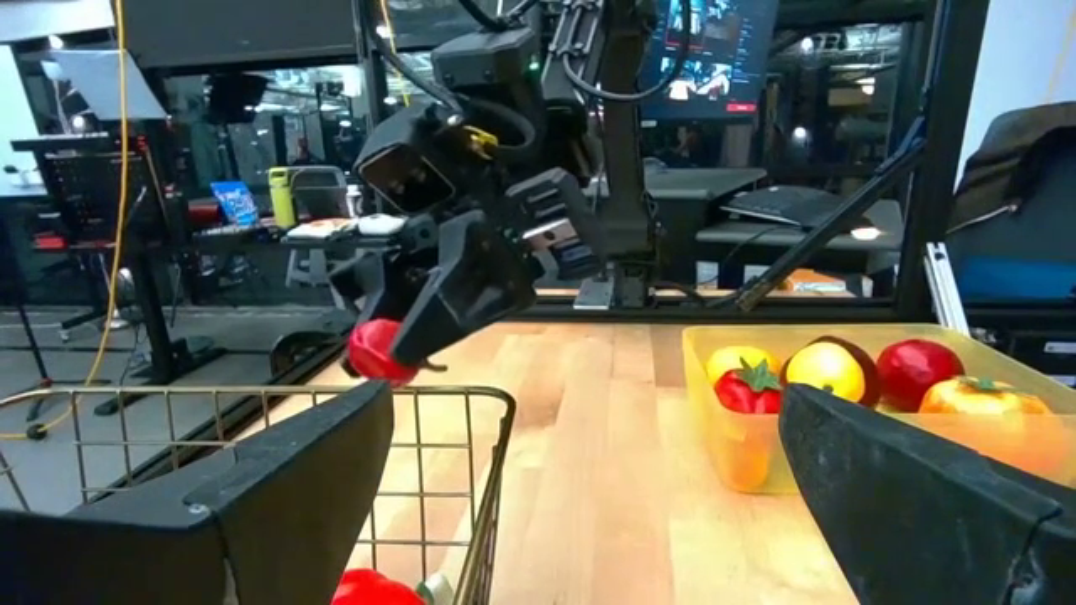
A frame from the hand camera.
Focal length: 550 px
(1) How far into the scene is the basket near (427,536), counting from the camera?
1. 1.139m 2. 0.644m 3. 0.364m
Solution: 3
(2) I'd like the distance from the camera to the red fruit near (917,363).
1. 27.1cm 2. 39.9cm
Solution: 2
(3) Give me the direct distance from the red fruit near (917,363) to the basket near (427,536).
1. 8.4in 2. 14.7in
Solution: 2
